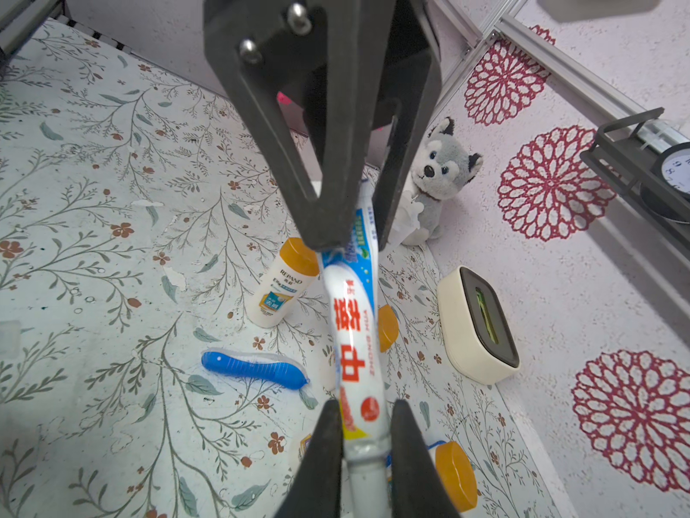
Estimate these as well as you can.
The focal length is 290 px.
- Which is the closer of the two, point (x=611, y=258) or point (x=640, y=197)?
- Point (x=640, y=197).
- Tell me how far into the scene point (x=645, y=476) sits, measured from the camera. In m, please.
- 0.380 metres.
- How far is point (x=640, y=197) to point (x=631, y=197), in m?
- 0.009 metres.
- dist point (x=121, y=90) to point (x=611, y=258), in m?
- 0.796 metres.
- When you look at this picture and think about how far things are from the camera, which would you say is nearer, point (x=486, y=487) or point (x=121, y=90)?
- Point (x=486, y=487).
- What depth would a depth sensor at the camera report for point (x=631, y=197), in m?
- 0.359 metres.
